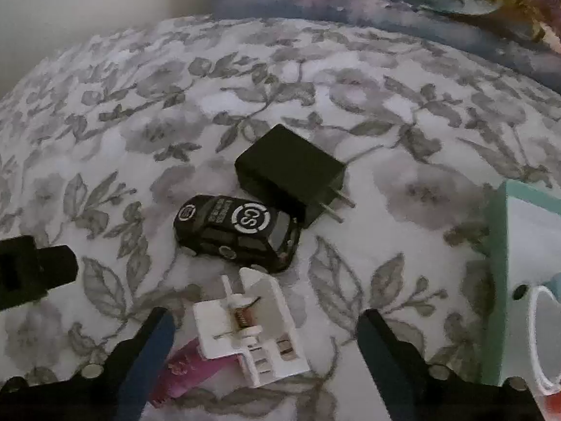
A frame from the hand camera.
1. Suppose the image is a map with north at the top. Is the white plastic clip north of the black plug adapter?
no
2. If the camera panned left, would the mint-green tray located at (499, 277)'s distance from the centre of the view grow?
yes
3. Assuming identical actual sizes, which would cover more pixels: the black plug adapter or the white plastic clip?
the white plastic clip
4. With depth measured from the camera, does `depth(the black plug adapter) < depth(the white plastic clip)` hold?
no
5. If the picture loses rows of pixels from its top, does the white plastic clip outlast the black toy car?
yes
